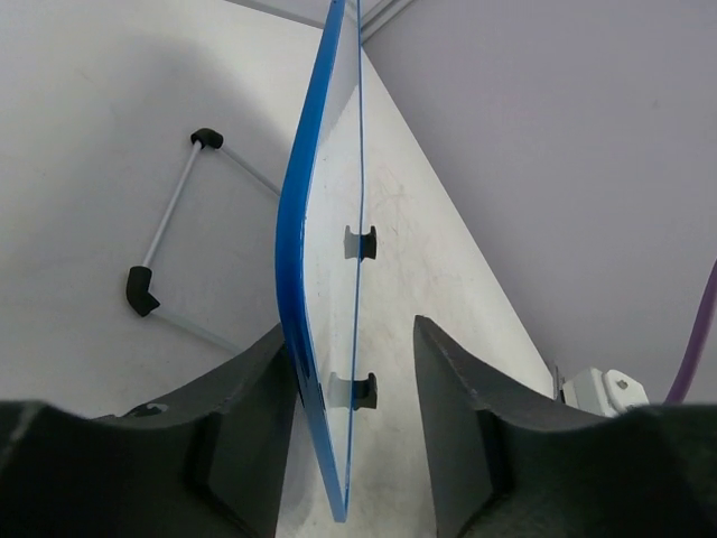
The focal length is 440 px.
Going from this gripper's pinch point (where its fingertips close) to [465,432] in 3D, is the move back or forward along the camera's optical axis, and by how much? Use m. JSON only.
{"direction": "back", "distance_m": 0.071}

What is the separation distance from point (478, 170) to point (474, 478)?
0.779 meters

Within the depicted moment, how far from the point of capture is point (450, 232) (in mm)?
693

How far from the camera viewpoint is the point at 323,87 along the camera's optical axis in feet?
0.410

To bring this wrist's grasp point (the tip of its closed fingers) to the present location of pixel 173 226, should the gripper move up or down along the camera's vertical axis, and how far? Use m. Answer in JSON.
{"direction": "up", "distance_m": 0.047}

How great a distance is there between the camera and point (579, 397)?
268 millimetres

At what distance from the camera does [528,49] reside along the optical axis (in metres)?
0.699

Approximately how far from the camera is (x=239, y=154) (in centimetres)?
34.9

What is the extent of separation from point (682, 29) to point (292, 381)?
788mm

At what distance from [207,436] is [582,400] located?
10.31 inches

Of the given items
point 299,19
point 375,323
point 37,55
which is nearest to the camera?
point 37,55

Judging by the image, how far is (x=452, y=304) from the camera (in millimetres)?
565

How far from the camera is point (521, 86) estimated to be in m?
0.722

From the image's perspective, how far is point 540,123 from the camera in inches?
28.76

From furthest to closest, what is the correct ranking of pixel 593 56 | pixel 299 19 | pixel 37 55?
1. pixel 593 56
2. pixel 299 19
3. pixel 37 55

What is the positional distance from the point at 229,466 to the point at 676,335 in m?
0.912

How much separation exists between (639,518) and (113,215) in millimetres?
260

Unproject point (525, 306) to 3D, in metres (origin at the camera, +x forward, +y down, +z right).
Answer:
(0.852, 0.059, 0.320)

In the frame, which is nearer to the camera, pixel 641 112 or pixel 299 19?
pixel 299 19

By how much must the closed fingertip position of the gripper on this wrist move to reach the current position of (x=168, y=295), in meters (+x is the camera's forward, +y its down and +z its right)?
(0.094, -0.006, -0.105)

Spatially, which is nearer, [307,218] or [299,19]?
[307,218]

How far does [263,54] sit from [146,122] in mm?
219

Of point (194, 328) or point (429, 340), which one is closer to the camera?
point (429, 340)

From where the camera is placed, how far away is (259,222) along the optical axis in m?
0.333

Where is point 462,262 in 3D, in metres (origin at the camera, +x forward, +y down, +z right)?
(0.675, -0.020, 0.155)

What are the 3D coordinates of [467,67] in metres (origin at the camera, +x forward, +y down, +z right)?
(0.740, -0.352, 0.181)

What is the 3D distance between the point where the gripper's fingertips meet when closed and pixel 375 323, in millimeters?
250
